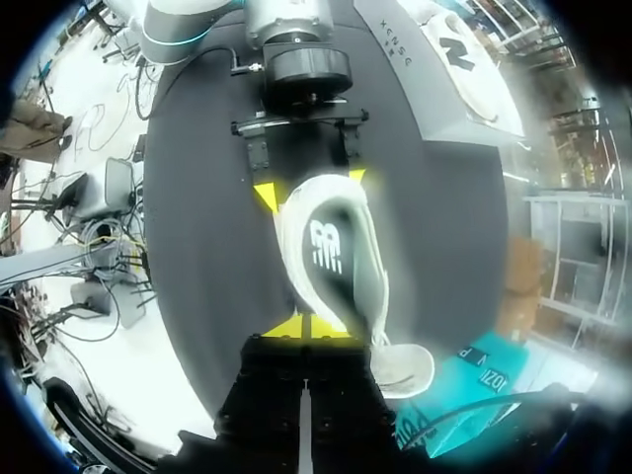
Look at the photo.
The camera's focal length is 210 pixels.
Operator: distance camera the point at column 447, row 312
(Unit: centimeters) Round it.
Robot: About 31cm.
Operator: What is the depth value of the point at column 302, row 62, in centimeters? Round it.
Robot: About 11cm.
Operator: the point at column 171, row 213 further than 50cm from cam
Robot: Nope.
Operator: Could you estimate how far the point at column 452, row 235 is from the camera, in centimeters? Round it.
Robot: About 29cm.
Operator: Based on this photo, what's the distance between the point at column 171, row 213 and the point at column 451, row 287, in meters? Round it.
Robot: About 0.45m.
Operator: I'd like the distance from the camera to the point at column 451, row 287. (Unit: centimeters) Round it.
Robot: About 30cm.
